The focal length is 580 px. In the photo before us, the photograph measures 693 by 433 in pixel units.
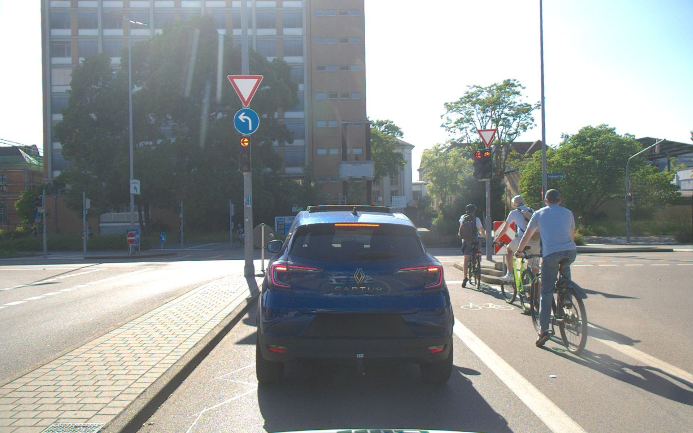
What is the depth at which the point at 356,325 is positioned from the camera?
4794 mm

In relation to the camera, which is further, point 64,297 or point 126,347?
point 64,297

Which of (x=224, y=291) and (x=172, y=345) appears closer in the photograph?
(x=172, y=345)

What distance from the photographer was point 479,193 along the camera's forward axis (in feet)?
128

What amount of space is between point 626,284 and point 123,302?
34.5ft

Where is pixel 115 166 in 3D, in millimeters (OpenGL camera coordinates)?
(-20060, 3787, -49443)

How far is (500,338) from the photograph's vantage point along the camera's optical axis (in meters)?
7.45

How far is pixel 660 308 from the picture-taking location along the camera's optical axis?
9717 mm

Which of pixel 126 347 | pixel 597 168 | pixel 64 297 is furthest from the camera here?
pixel 597 168

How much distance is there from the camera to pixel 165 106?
4893 centimetres

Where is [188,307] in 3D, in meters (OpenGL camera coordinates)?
(-2.52, -1.39, -9.02)

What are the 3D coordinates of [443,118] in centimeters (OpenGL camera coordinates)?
(1098, 1078, -6978)

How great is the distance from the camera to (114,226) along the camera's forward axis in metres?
66.1

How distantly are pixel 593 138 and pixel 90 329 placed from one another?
43.9 meters

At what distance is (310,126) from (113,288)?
222 ft

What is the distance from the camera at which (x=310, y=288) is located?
16.0ft

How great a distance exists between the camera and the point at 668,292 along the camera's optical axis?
11616mm

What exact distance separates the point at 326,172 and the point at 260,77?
65698 mm

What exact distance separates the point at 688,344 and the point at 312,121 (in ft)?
244

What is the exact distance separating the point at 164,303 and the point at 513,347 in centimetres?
560

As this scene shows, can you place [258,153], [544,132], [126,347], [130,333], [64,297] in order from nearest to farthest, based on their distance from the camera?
[126,347]
[130,333]
[64,297]
[544,132]
[258,153]

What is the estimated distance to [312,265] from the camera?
490 centimetres

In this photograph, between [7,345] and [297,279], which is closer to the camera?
[297,279]
